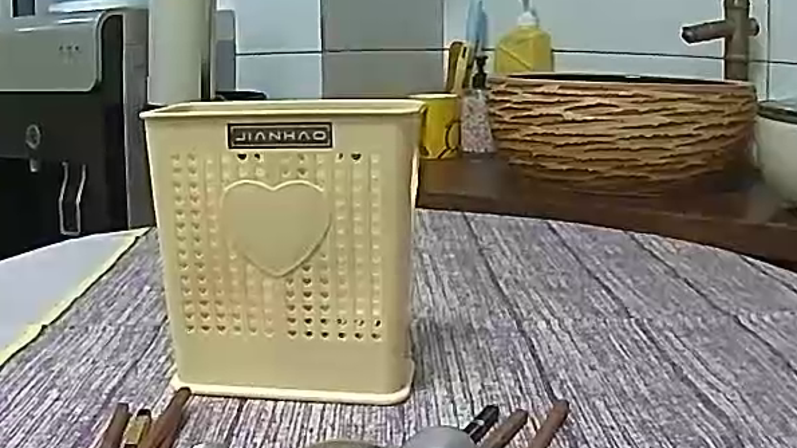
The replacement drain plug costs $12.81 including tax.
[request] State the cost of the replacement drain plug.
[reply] $12.81
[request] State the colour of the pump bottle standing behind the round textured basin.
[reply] yellow
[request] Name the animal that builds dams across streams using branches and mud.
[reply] the beaver
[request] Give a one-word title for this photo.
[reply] Container
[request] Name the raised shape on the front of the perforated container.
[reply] a heart
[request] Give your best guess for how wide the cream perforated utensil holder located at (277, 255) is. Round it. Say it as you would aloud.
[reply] Five inches.
